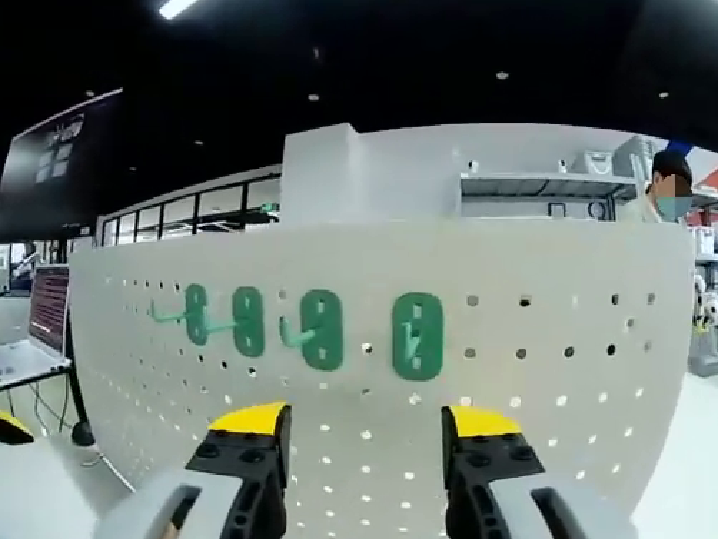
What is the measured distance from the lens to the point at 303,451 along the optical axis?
166 millimetres

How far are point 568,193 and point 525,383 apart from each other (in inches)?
101.89

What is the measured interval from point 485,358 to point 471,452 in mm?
71

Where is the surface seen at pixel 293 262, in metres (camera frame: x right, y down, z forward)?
(-0.037, -0.004, 0.168)

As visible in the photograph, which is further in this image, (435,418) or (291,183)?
(291,183)

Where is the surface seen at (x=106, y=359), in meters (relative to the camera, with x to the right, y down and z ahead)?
(-0.311, 0.113, 0.264)

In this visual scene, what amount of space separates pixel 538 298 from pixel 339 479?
0.514ft

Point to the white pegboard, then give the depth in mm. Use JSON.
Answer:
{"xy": [529, 385], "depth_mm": 125}

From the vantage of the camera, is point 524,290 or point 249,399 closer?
point 524,290

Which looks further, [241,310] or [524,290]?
[241,310]

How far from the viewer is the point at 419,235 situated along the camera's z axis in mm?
145

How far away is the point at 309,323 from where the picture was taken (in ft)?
0.538

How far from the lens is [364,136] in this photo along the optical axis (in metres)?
2.796

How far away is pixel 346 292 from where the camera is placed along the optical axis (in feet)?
0.516

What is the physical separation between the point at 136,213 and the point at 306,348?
6342 millimetres

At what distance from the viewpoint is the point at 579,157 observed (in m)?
1.902

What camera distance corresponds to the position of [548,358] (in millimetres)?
122

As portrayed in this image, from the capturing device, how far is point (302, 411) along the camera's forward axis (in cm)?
16.6
